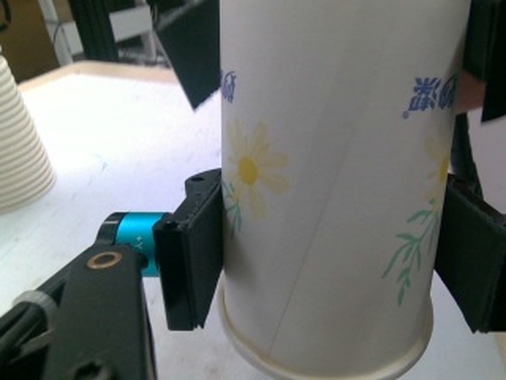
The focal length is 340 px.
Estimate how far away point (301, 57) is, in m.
0.062
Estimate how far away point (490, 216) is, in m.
0.072
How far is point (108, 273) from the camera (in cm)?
6.2
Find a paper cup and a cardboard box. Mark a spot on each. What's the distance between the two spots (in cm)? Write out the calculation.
Paper cup: pixel (342, 67), depth ≈ 6.1 cm
Cardboard box: pixel (13, 19), depth ≈ 196.9 cm
Offset in the image plane ≈ 189.2 cm
Depth offset = 196.9 - 6.1 = 190.8 cm
Distance = √(offset in the image plane² + depth offset²) = √(189.2² + 190.8²) = 268.7 cm
